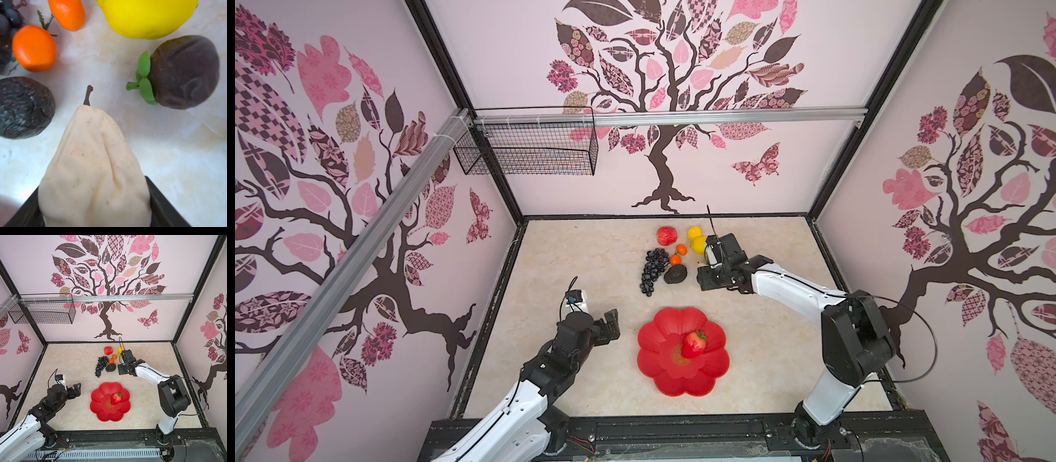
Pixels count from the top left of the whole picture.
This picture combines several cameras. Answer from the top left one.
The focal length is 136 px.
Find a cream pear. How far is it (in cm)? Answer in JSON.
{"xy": [92, 149], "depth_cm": 7.4}
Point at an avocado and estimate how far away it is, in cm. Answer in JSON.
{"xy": [15, 107], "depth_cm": 10.9}
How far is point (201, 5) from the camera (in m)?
0.153
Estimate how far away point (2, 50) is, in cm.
14.6
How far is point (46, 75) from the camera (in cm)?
16.3
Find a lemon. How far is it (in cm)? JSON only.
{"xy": [146, 10], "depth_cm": 11.1}
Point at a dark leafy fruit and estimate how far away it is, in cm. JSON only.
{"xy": [184, 71], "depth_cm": 10.0}
